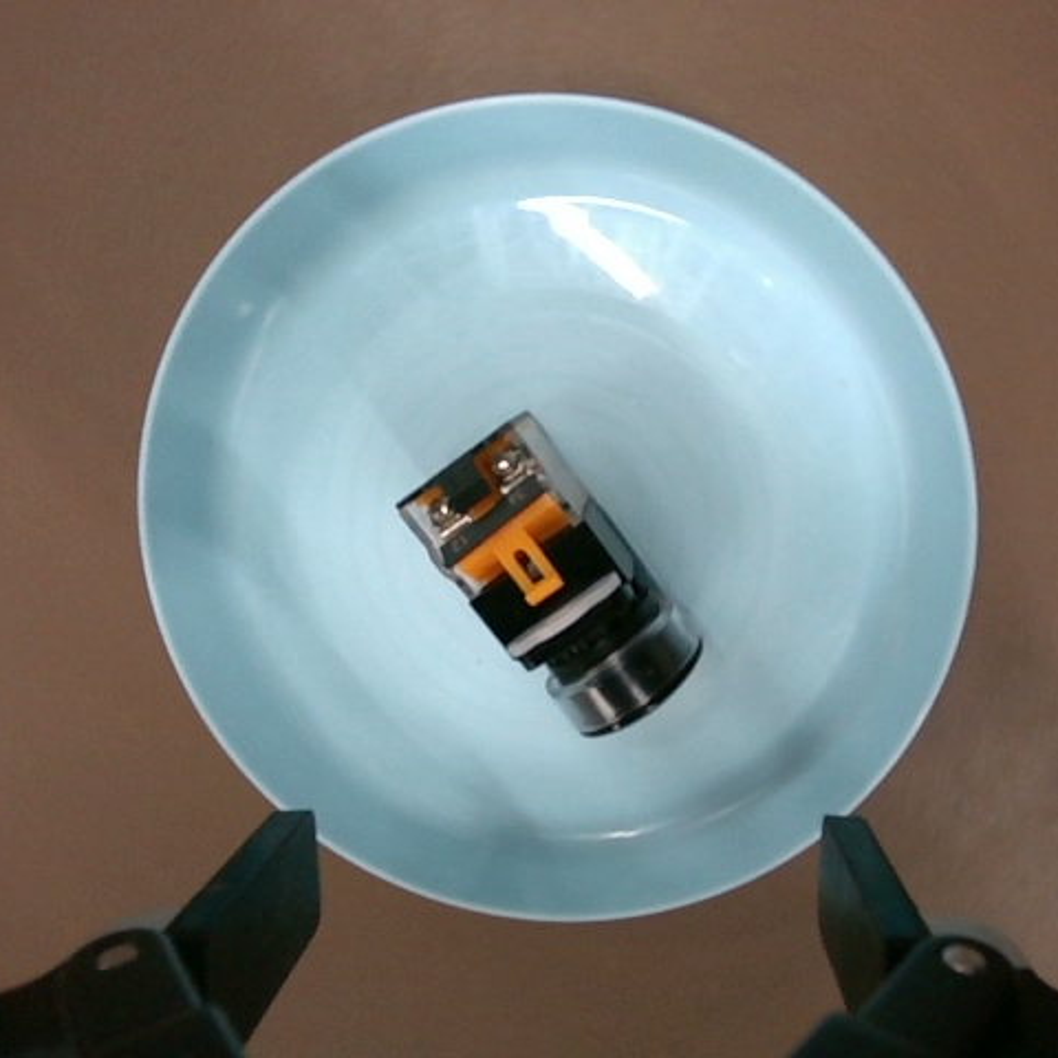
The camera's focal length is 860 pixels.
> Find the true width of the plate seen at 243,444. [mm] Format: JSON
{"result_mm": 185}
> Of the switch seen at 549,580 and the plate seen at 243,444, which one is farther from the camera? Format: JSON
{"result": "plate"}
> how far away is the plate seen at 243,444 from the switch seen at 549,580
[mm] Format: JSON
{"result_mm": 84}
